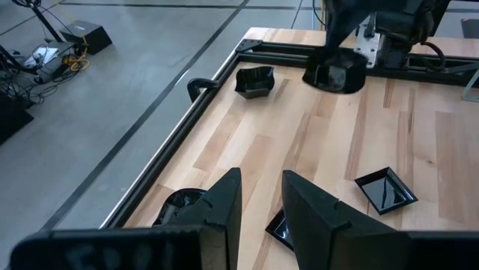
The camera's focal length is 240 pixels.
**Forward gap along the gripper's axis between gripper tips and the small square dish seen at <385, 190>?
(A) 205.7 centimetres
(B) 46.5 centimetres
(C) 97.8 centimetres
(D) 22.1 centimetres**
(D) 22.1 centimetres

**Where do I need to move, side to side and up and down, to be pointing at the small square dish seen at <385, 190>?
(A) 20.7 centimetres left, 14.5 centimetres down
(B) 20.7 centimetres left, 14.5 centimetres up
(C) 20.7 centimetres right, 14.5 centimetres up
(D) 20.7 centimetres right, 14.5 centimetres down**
(D) 20.7 centimetres right, 14.5 centimetres down

